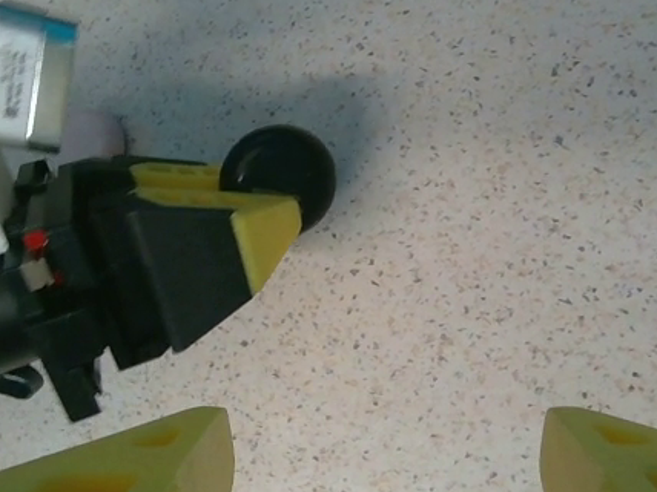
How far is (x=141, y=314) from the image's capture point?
0.723ft

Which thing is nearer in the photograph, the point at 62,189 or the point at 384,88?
the point at 62,189

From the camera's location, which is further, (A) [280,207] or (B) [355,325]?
(B) [355,325]

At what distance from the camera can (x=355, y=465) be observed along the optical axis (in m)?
0.28

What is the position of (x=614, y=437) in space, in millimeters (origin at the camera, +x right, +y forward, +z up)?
(38, 77, -25)

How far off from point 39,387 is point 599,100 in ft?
0.84

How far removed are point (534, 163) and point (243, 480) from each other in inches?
8.15

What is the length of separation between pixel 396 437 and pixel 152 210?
147 mm

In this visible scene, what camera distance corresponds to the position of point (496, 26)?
26.7cm

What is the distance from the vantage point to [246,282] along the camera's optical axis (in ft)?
0.73

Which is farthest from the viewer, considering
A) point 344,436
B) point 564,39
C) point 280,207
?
point 344,436

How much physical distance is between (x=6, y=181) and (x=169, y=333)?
7.4cm

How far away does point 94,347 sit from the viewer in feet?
0.67

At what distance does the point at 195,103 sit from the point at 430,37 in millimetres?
141

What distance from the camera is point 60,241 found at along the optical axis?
0.20m

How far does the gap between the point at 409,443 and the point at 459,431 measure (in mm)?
24

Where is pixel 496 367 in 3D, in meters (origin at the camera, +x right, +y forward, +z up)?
(0.071, 0.253, -0.051)

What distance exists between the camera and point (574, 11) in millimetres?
251

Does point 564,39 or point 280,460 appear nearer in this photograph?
point 564,39

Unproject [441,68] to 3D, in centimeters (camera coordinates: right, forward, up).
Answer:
(5.3, 27.8, 8.4)

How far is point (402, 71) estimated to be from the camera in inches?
11.30

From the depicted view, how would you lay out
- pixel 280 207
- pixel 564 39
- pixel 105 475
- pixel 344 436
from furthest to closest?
pixel 344 436
pixel 564 39
pixel 280 207
pixel 105 475

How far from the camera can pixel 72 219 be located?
0.659ft
